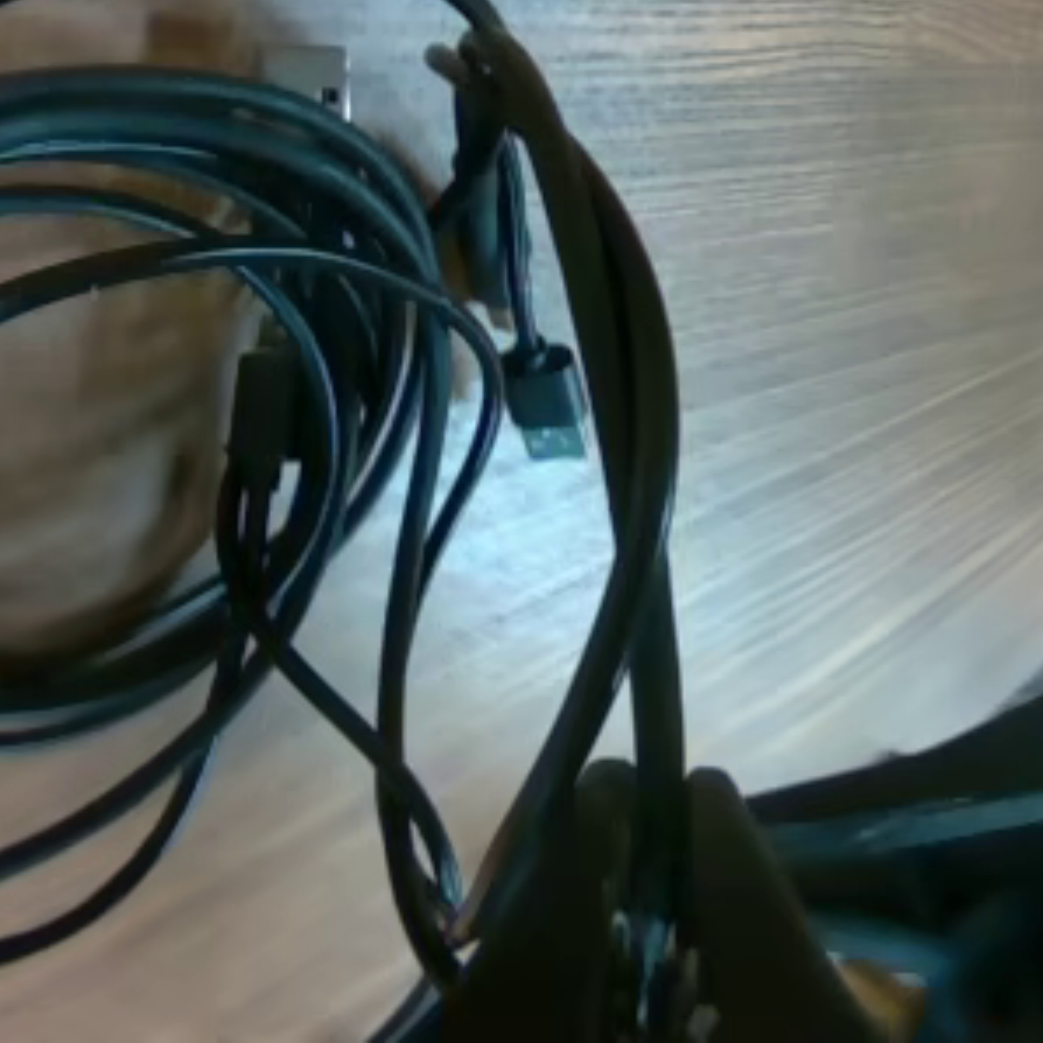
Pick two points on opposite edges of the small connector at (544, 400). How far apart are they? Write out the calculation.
Real span ≈ 2.1 cm
Edge pixels: (544, 344), (544, 456)
Span in pixels = 456 - 344 = 112 px
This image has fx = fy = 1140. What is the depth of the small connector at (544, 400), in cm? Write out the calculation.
Distance from the camera = focal length × real span / span in pixels = 1140 × 2.1 / 112 = 21.4 cm
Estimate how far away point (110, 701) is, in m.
0.180
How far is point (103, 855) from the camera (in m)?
0.204
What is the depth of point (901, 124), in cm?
30.1
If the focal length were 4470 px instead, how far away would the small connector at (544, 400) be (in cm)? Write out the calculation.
Distance from the camera = focal length × real span / span in pixels = 4470 × 2.1 / 112 = 83.8 cm
